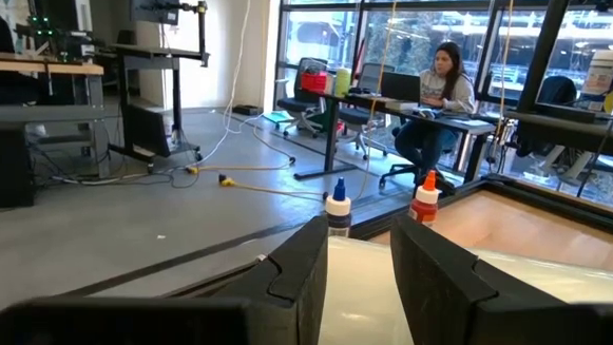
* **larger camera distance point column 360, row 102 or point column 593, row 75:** Point column 360, row 102
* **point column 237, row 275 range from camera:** 37 centimetres
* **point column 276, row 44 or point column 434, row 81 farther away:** Point column 276, row 44
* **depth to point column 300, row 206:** 266 centimetres
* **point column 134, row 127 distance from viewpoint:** 293 centimetres
